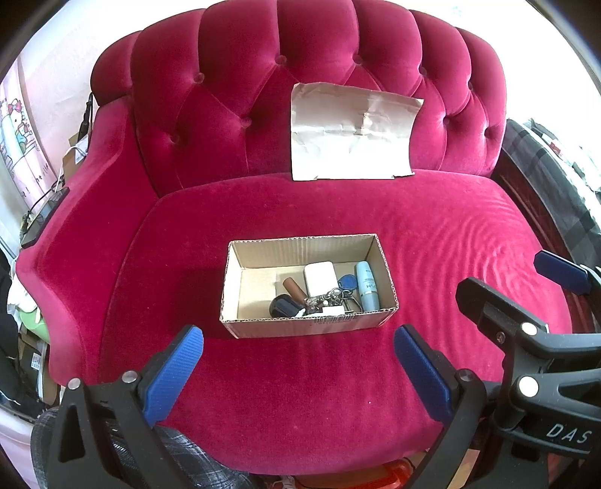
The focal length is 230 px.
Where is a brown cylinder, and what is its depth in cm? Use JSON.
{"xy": [294, 289], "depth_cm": 32.7}
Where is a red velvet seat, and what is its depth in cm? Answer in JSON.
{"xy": [431, 240], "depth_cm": 38.8}
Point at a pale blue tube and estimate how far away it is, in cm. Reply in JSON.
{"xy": [366, 285], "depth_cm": 31.3}
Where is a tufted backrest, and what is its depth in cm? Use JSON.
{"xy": [225, 94], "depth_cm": 39.7}
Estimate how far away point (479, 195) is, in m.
0.47
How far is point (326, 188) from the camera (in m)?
0.48
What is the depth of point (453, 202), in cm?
44.9
